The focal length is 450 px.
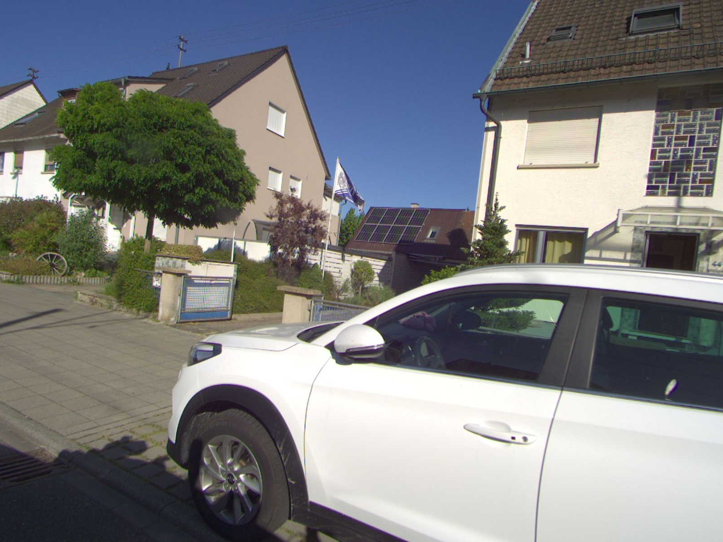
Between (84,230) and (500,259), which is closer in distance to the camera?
(500,259)

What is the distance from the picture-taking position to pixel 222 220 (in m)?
11.1

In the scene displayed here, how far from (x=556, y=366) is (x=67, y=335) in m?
6.92

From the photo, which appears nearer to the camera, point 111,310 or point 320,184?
point 111,310

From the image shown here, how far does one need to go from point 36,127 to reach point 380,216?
68.6 ft

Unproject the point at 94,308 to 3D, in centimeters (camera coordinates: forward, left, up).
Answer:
(895, 553, -75)

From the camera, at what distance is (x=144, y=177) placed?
8.42 meters

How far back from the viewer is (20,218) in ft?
56.1

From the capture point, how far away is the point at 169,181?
28.3 ft

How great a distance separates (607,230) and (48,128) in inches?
1024

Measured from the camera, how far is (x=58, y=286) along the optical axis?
40.7 feet

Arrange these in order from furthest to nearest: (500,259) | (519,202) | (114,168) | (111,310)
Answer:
(519,202) > (111,310) > (114,168) > (500,259)

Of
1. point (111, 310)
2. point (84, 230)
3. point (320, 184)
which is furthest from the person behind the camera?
point (320, 184)

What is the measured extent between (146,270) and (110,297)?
3.31 feet

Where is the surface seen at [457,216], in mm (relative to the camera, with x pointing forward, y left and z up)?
(29115, -6107, 3386)

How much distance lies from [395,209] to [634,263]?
72.7 feet

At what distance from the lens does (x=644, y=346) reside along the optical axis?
5.54 feet

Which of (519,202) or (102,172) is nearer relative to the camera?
(102,172)

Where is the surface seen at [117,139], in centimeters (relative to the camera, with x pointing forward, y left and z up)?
(849, 473, 245)

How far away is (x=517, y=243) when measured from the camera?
1120 centimetres

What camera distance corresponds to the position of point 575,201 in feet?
34.7

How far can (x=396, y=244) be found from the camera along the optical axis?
28.7 meters

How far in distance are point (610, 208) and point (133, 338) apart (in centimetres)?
1001
